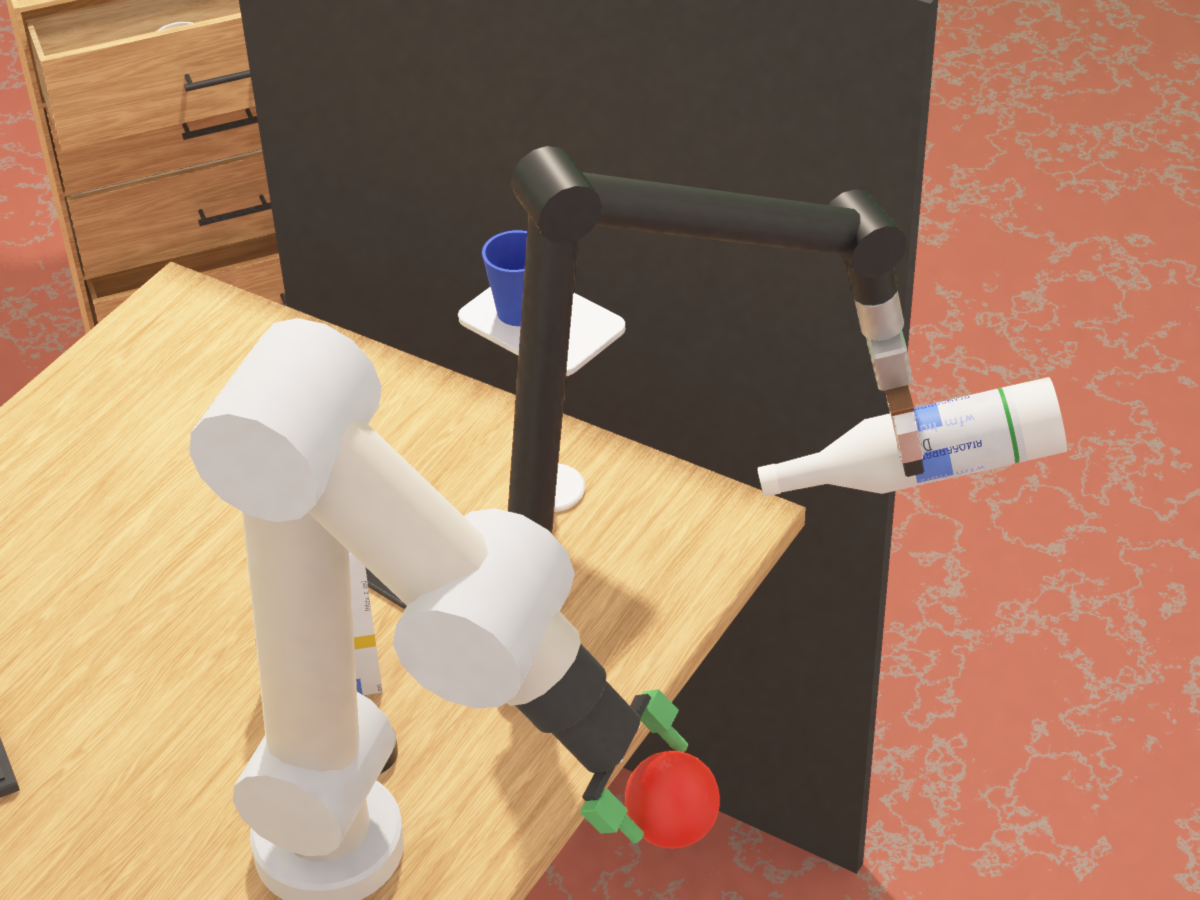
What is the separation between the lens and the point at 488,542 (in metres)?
1.73

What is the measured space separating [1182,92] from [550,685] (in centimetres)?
314.2

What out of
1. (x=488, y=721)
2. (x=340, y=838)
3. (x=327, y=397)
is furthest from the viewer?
(x=488, y=721)

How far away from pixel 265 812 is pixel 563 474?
603 mm

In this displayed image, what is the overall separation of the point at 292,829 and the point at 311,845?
23 mm

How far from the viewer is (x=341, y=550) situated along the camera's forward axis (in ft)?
5.86

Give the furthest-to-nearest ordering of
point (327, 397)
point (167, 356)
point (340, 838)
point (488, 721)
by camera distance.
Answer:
1. point (167, 356)
2. point (488, 721)
3. point (340, 838)
4. point (327, 397)

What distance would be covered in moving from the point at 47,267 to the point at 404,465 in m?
2.65

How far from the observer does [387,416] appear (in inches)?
99.48

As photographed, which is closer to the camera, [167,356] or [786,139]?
[786,139]

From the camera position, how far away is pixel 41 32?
3.33 meters

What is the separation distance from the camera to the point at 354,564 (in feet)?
6.89

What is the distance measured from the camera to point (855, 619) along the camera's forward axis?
2.80 m

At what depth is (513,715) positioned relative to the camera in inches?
86.65

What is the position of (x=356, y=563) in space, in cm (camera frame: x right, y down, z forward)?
(-22.8, 10.6, 209.9)

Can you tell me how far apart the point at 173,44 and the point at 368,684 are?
1370mm

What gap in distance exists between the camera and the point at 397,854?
2.06 m

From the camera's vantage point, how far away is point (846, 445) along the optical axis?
222.7 cm

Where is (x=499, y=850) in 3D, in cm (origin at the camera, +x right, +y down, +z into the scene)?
(-9.3, 37.2, 208.2)

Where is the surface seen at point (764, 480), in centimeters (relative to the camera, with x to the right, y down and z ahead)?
(16.4, 3.0, 224.4)

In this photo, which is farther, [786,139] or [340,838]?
[786,139]

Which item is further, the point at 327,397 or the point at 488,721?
the point at 488,721

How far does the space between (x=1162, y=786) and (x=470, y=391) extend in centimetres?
129.4
